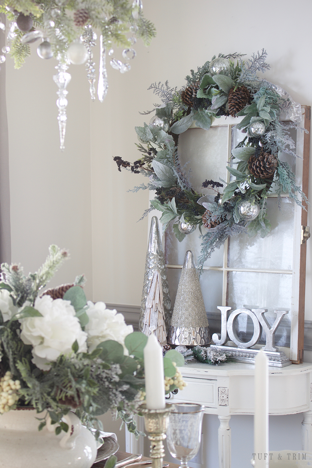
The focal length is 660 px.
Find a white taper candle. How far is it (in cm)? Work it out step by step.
Location: (154, 374)
Edge pixels: (152, 334), (155, 408)
Size in the image = √((155 - 152)² + (408 - 334)²) = 74 px
Actual size ≈ 10.9 cm
Depth = focal length × actual size / size in the image = 660 × 10.9 / 74 = 97.2 cm
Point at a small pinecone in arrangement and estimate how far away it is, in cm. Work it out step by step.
Location: (58, 291)
Edge pixels: (42, 295), (74, 285)
Size in the image = √((74 - 42)² + (295 - 285)²) = 34 px
Actual size ≈ 5.6 cm
Depth = focal length × actual size / size in the image = 660 × 5.6 / 34 = 108.7 cm
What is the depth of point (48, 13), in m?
1.11
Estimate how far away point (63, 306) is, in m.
1.03
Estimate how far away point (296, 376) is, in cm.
159.8
